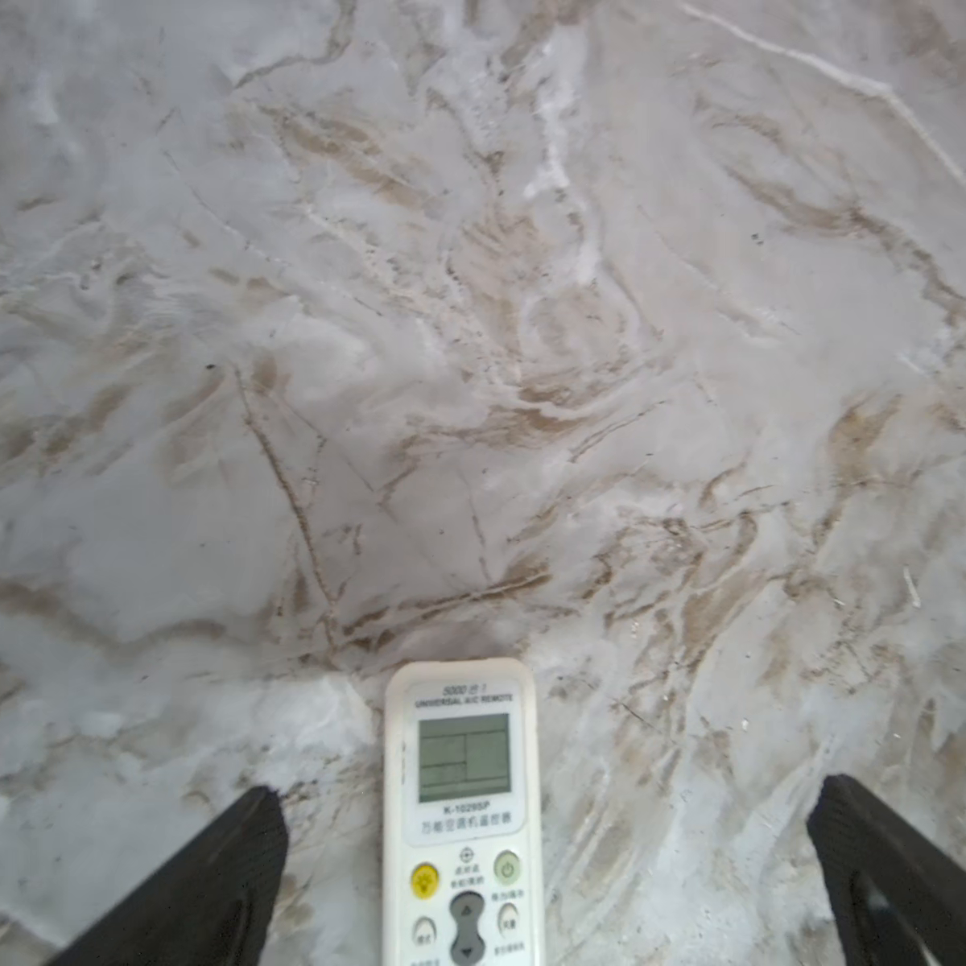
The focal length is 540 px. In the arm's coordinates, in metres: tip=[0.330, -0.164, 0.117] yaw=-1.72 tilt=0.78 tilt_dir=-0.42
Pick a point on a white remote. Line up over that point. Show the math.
White remote: at (462, 803)
Going straight down, the gripper lands at: (471, 753)
Error right in the image ~ -0.002 m
Error up in the image ~ -0.013 m
Image right, in the arm's axes = (cos(yaw), sin(yaw)) = (cos(-1.72), sin(-1.72)) = (-0.149, -0.989)
Image up, in the arm's axes = (-sin(yaw), cos(yaw)) = (0.989, -0.149)
Move = error right * image right + error up * image up = -0.002 * (-0.149, -0.989) + (-0.013) * (0.989, -0.149) = (-0.013, 0.004) m
Target = tip + move = (0.330, -0.164) + (-0.013, 0.004) = (0.317, -0.160) m
Distance to move = sqrt((-0.013)**2 + 0.004**2) = 0.014 m
Lined up before moving (within 0.02 m)? 0.014 < 0.02, so yes
